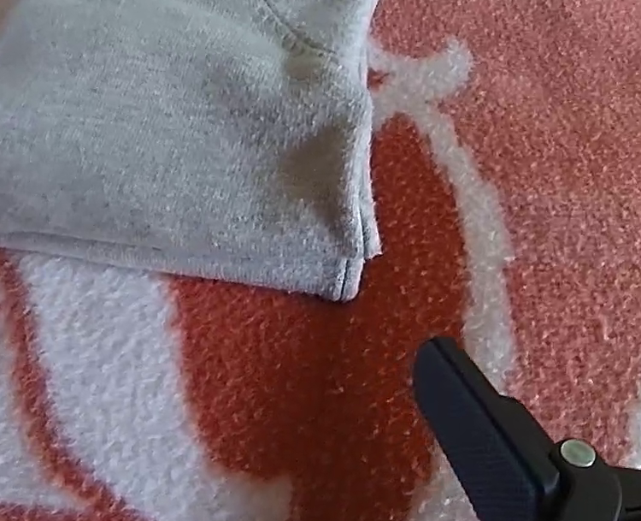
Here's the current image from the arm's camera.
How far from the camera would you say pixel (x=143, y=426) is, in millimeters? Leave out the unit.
180
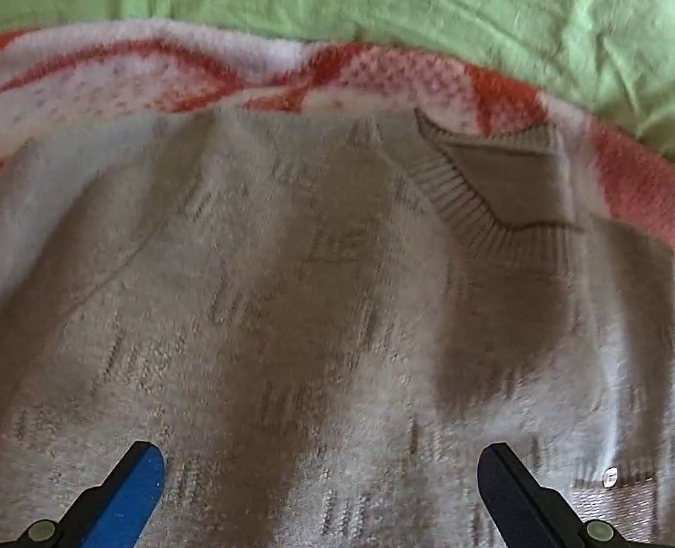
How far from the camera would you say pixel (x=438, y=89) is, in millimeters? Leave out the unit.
307
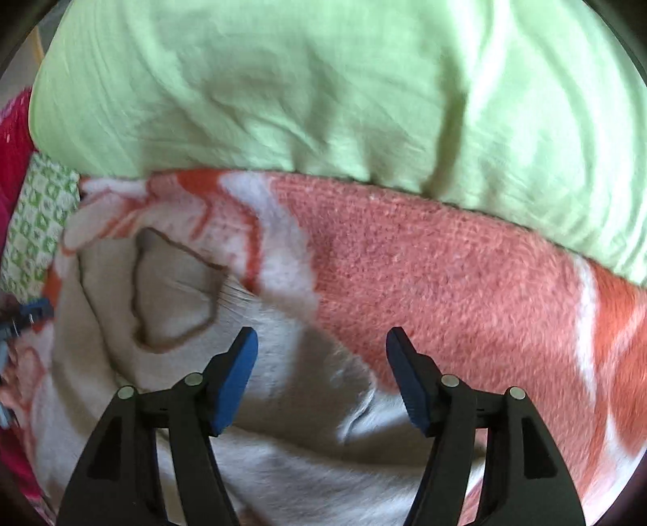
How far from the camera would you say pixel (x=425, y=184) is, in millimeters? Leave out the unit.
115
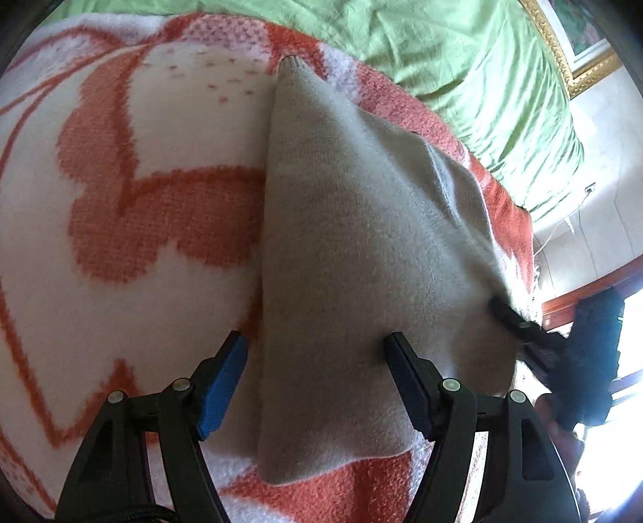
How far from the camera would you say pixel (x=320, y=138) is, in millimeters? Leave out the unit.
121
